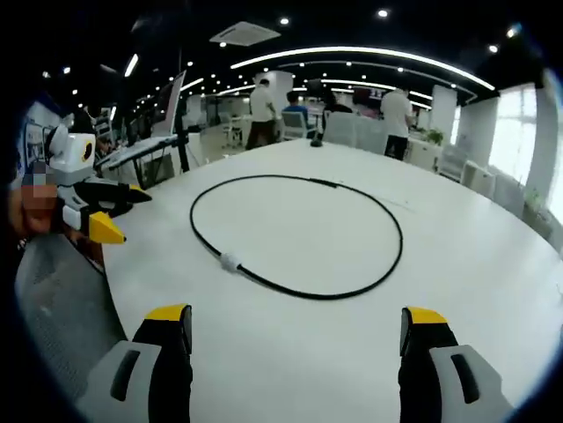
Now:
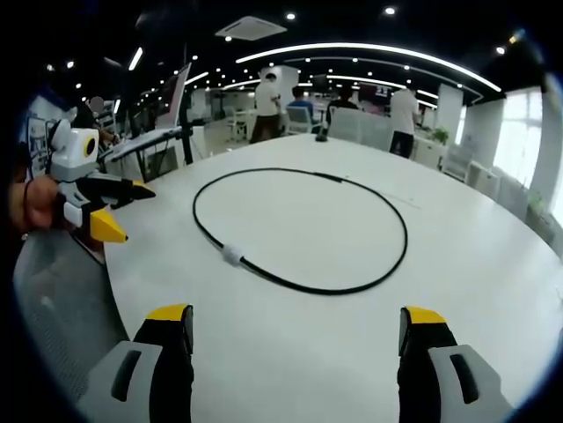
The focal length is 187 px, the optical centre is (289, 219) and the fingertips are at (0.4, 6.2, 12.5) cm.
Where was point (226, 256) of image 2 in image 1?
[224, 264]
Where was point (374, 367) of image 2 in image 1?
[370, 367]
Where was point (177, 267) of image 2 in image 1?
[175, 274]
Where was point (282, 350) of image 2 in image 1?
[281, 352]
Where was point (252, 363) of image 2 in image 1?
[250, 365]
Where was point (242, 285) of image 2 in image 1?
[239, 292]
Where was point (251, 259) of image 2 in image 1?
[248, 267]
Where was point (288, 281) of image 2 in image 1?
[285, 287]
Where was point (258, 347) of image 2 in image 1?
[256, 350]
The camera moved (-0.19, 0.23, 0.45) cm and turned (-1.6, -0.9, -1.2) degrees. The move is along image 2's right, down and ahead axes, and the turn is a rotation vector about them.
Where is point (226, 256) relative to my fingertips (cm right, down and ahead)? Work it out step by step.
Match in image 1: (224, 264)
Lens distortion: small
With the camera's turn undone = (224, 264) rotated by (1.6, 0.9, 1.2) degrees = (227, 257)
Disparity in x = 227 − 226 = 1 px, too small to triangulate
Estimated depth ≈ 25.4 cm
Right of the camera ≈ -9.0 cm
Down from the camera ≈ 5.2 cm
From the fingertips = (right, down, depth) − fingertips = (-9.0, 5.2, 25.4) − (0.4, 6.2, 12.5) = (-9.4, -1.0, 12.9) cm
If I closed now, would that point be between the fingertips? no
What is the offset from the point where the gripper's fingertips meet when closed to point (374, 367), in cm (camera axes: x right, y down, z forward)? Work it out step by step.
Match in image 1: (370, 367)
Lens distortion: too large to triangulate
Estimated depth ≈ 13.1 cm
Right of the camera ≈ 8.6 cm
Down from the camera ≈ 15.0 cm
From the fingertips = (right, down, depth) − fingertips = (8.6, 15.0, 13.1) − (0.4, 6.2, 12.5) = (8.2, 8.8, 0.6) cm
If I closed now, would that point be between the fingertips? no
